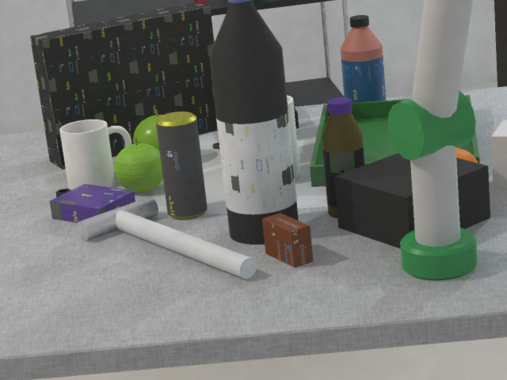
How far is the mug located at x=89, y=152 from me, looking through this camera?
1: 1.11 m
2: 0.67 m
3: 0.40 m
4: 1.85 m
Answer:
4
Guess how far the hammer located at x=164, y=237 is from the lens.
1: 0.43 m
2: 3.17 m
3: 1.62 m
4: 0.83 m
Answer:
3
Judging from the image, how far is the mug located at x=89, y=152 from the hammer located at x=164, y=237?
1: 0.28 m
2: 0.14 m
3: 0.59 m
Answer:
1
